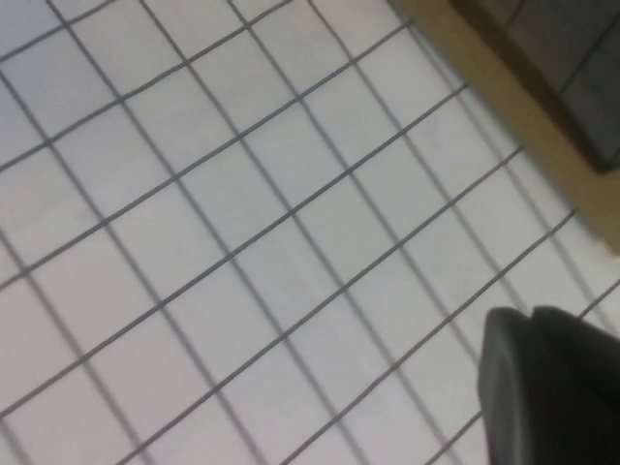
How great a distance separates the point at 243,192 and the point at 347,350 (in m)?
0.099

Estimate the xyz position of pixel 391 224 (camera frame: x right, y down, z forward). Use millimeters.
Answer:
(49, -8, 323)

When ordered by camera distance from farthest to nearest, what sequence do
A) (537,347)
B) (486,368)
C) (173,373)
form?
(173,373) > (486,368) > (537,347)

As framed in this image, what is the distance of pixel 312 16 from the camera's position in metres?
0.337

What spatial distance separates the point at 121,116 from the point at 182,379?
13.7 cm

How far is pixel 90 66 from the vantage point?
0.307 metres

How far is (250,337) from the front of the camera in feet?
0.962

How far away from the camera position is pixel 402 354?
310 mm

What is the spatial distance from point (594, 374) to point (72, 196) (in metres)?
0.261

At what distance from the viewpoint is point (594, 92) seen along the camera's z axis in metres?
0.282

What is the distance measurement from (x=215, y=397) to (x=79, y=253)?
96 millimetres

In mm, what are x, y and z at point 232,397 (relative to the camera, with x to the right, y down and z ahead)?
(-34, 77, 285)

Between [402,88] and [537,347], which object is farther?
[402,88]

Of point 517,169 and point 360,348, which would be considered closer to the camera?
point 360,348

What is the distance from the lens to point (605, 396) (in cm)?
7.6

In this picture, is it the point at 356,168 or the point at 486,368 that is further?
the point at 356,168

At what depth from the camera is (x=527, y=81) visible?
1.019 feet

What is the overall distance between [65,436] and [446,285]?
20.4cm

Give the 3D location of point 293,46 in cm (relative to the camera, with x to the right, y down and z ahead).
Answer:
(-0.5, -10.8, 33.1)

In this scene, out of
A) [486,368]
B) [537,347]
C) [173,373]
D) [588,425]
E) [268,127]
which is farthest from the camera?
[268,127]

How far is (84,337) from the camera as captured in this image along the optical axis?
10.88 inches

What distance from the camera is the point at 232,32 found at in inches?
12.84
